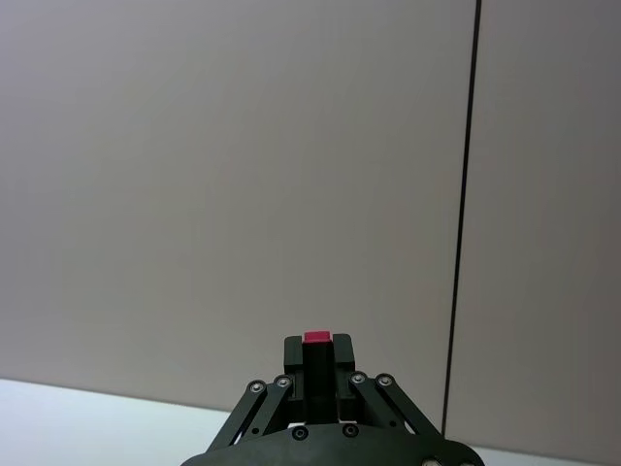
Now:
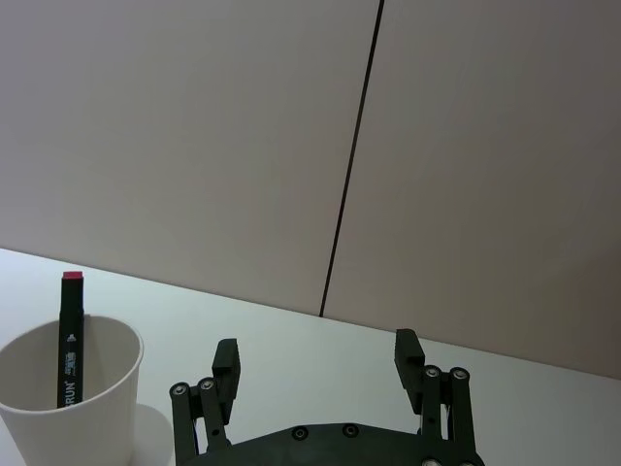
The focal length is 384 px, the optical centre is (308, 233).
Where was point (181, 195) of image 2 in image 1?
[261, 312]
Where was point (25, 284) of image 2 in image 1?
[114, 423]
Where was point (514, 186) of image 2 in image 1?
out of view
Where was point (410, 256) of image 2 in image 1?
[533, 354]
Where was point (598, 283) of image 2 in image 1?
out of view
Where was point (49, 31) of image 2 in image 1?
[120, 173]
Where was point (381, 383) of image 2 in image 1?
out of view
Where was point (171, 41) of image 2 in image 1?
[236, 164]
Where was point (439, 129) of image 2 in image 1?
[549, 212]
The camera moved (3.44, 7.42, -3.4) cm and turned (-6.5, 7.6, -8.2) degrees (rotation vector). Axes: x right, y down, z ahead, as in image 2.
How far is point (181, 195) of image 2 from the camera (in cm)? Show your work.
Same point in image 1: (261, 312)
Lens distortion: small
Without the rotation = (261, 312) rotated by (6.5, -7.6, 8.2) degrees = (202, 258)
Disparity in y = 258 − 195 = 63 px
Pixels from centre = 258 − 233 = 25 px
Depth = (focal length × move down − pixels from centre × move ahead) / disparity = (384 × 7.42 − 25 × (-3.4)) / 63 = (2849.28 − (-85)) / 63 = 2934.28 / 63 = 46.6 cm
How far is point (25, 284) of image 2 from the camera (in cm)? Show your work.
Same point in image 1: (114, 423)
Lens distortion: small
Without the rotation = (114, 423) rotated by (6.5, -7.6, 8.2) degrees = (32, 351)
Disparity in y = 351 − 284 = 67 px
Pixels from centre = 351 − 233 = 118 px
Depth = (focal length × move down − pixels from centre × move ahead) / disparity = (384 × 7.42 − 118 × (-3.4)) / 67 = (2849.28 − (-401.2)) / 67 = 3250.48 / 67 = 48.5 cm
